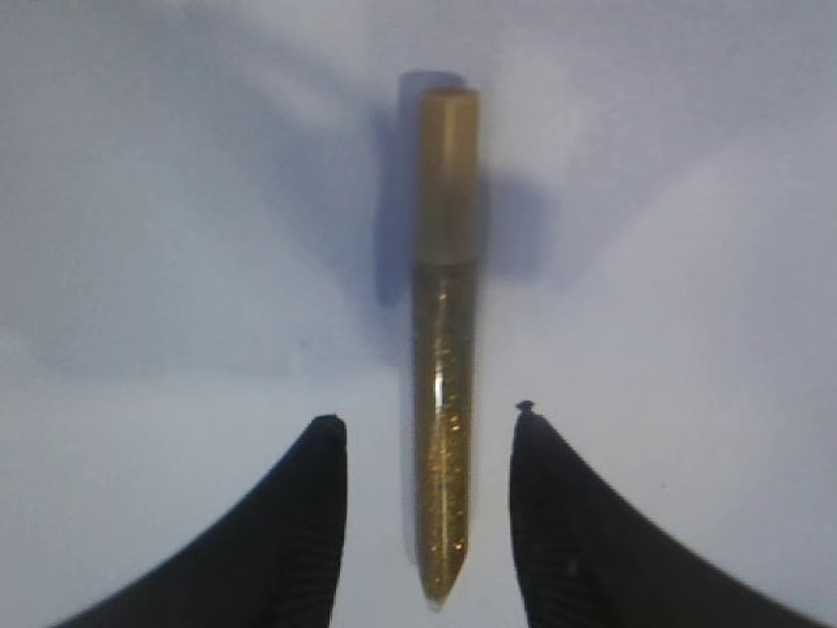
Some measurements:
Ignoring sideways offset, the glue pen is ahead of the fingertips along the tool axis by 0.024 m.
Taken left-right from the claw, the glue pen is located 0.003 m to the right.
